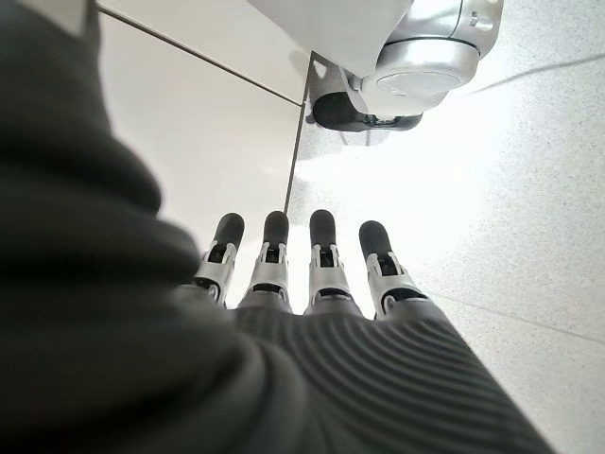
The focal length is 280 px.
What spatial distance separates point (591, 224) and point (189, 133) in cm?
61.1

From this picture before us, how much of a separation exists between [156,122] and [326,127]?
40.1 cm

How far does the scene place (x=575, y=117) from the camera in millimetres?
423

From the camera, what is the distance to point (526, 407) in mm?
530

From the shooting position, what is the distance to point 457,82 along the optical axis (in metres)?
0.216

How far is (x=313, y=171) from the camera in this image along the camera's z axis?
57.8 cm

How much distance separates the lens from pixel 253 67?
0.307m

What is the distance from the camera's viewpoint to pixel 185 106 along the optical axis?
228mm

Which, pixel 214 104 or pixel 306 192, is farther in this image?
pixel 306 192

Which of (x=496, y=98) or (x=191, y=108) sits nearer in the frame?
(x=191, y=108)

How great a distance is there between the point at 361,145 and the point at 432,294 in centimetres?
32.1

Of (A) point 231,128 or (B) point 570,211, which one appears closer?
(A) point 231,128

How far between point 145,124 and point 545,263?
0.624 metres

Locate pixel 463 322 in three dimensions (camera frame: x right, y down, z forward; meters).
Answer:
(0.356, 0.179, 0.542)

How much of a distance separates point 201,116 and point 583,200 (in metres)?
0.583

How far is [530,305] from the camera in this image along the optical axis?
0.494 meters

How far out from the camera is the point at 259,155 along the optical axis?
1.215 ft

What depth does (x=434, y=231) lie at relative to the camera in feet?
1.733

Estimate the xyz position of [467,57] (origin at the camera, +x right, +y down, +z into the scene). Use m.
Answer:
(0.131, -0.118, 0.195)

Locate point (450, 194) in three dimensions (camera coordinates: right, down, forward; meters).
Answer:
(0.307, -0.061, 0.505)

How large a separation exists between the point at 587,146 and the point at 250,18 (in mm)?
529
